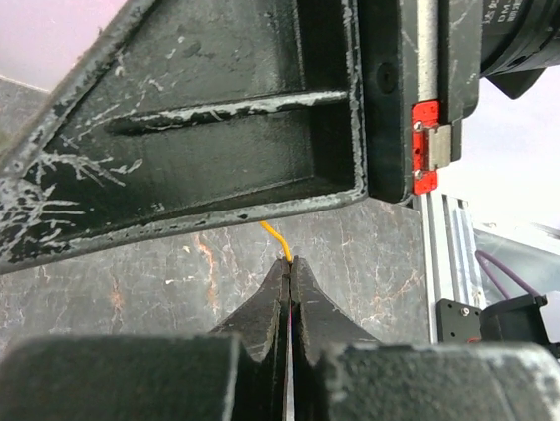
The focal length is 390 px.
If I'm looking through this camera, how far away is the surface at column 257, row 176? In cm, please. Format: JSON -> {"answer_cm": 9.4}
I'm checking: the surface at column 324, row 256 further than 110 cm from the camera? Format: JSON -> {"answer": false}
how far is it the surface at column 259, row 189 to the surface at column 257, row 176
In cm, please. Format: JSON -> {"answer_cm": 0.3}
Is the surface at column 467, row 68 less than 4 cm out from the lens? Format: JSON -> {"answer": false}
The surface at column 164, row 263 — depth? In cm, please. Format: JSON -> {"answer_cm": 45.6}
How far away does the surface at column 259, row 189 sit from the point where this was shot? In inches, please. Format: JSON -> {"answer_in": 3.7}
